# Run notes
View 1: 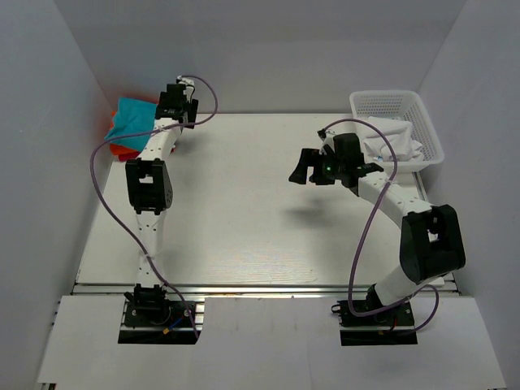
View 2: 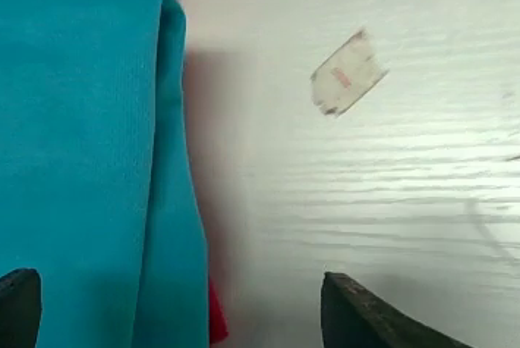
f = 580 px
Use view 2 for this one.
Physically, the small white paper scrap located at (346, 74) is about 0.029 metres in length.
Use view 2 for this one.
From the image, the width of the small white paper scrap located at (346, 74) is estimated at 0.020 metres.
